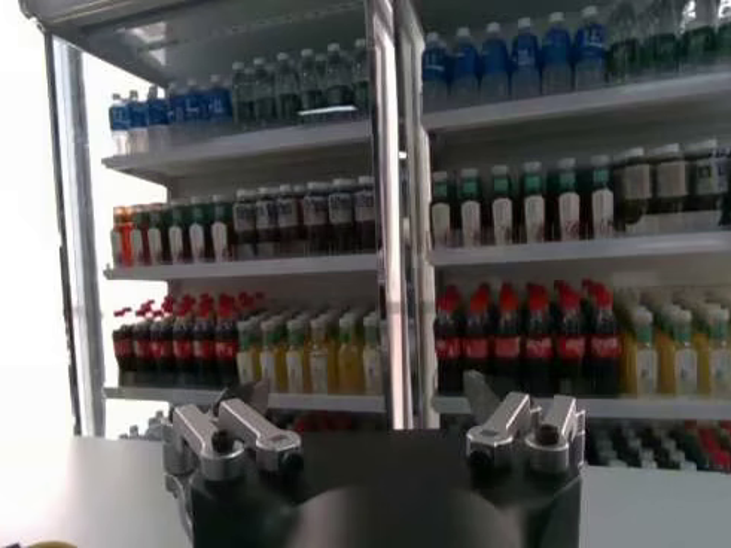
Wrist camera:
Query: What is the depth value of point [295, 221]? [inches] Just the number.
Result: 53.2
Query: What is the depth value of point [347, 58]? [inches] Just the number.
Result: 52.2
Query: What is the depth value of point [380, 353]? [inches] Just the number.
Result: 49.5
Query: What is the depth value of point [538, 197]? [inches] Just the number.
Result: 46.0
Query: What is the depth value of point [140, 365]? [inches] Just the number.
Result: 57.8
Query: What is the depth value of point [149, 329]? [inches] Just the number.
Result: 57.3
